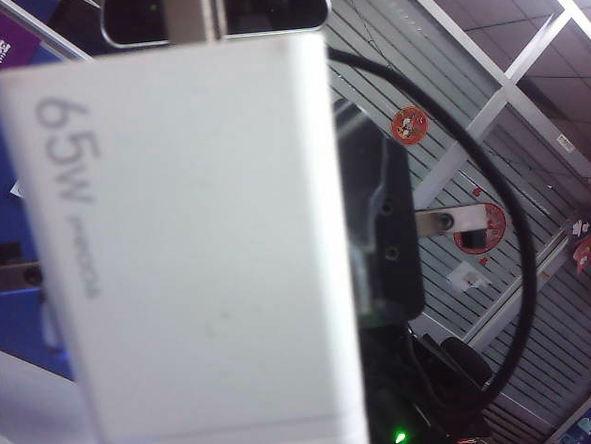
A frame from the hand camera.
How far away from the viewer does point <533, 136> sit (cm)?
approximately 179.1 centimeters
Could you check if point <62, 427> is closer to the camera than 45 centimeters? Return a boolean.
false
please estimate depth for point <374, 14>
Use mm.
approximately 1629 millimeters
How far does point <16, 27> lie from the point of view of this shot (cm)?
approximately 51.5 centimeters
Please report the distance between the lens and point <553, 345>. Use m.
approximately 2.059 meters
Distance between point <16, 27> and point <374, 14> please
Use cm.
approximately 140.0 centimeters
